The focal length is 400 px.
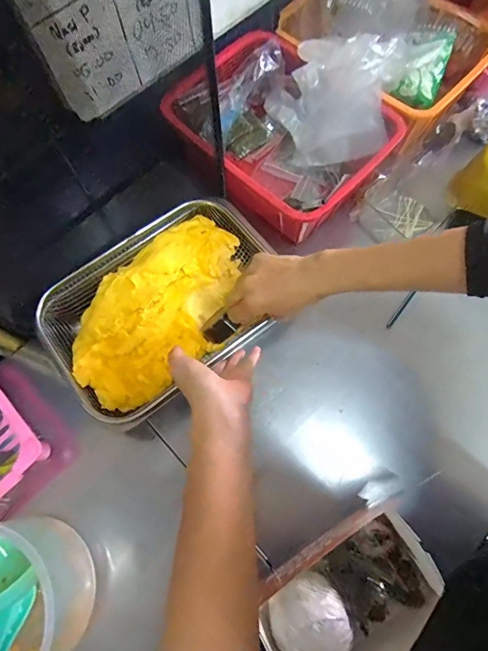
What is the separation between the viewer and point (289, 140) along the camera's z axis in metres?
0.63

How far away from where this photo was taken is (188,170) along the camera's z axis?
61.5cm

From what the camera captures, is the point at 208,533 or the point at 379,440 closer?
the point at 208,533

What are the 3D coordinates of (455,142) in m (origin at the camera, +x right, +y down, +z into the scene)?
(0.347, -0.298, 0.655)

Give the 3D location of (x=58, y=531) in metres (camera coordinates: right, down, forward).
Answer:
(-0.219, 0.243, 0.471)

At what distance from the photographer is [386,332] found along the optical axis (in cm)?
56.2

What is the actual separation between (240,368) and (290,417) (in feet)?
0.45

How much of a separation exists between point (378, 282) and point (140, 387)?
30.2 cm

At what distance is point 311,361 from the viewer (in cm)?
54.5

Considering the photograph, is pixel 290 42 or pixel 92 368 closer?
pixel 92 368

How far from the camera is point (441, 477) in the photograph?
0.50 meters

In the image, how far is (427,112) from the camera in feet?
1.82

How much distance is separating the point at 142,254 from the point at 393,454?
1.370 feet

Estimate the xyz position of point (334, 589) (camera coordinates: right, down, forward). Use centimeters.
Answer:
(9.7, 28.2, 42.8)

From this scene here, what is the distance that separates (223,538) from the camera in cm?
28.0

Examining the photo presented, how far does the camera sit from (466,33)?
576 mm

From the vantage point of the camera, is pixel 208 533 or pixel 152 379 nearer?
pixel 208 533

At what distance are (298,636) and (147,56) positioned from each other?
2.269ft

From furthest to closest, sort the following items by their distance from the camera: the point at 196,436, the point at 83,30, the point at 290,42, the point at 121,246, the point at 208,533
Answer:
the point at 290,42
the point at 121,246
the point at 83,30
the point at 196,436
the point at 208,533

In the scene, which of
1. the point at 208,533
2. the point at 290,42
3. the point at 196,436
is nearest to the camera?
the point at 208,533

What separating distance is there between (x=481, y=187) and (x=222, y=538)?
0.57m

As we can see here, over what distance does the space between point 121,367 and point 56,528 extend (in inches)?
7.95

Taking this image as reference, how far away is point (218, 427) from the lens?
0.33 meters
